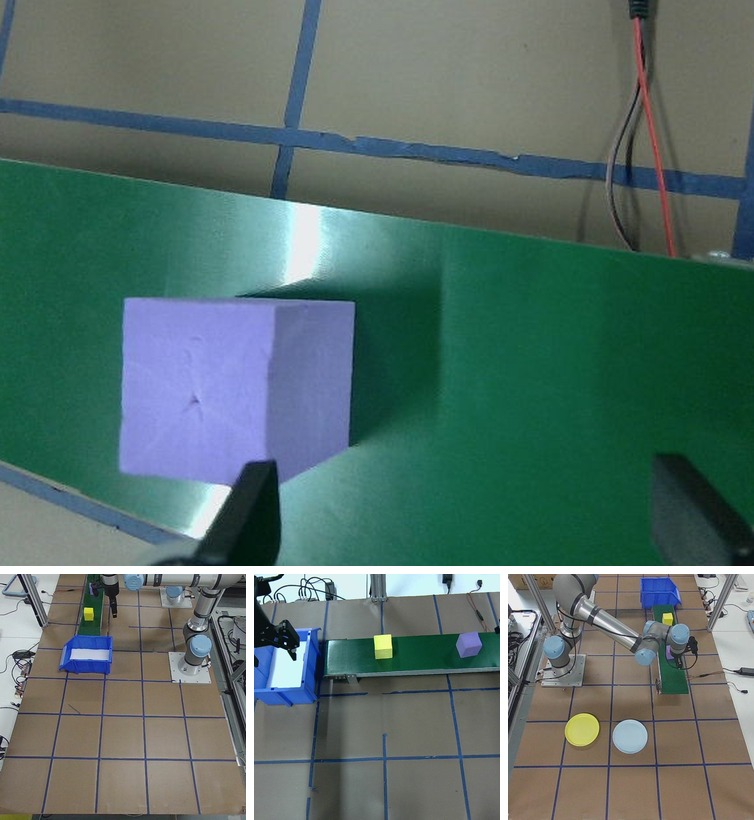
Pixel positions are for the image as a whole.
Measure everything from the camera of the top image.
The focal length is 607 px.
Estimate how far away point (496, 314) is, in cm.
22.9
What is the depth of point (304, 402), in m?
0.214
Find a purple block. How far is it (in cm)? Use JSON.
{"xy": [236, 389], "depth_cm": 19.8}
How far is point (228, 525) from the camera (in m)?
0.116
